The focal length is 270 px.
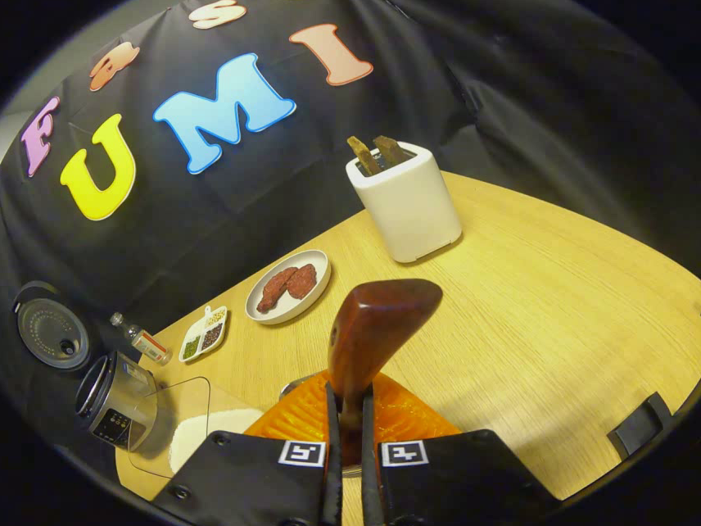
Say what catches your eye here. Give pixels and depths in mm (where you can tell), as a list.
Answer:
- wooden spoon (372, 331)
- table (562, 302): 196 mm

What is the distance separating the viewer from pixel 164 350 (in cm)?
50.3

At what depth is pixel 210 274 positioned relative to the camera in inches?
30.18

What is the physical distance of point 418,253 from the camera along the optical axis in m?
0.36

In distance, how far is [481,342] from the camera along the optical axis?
22.2 cm

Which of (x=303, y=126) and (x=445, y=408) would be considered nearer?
(x=445, y=408)

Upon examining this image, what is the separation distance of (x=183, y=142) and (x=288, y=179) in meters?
0.36

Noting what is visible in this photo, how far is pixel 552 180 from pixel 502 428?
777 millimetres

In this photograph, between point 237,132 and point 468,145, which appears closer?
point 237,132

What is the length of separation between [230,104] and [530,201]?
78.8 centimetres

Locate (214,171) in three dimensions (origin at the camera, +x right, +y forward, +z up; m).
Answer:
(-0.394, 0.643, 0.296)

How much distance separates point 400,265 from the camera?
0.40m

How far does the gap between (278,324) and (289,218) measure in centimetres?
43.4

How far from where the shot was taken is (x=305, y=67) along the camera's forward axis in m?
0.57

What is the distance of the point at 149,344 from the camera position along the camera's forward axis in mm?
470

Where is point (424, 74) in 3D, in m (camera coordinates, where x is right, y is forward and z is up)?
(0.255, 0.653, 0.730)

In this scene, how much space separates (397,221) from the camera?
12.93 inches

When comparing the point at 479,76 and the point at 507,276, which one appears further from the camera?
the point at 479,76
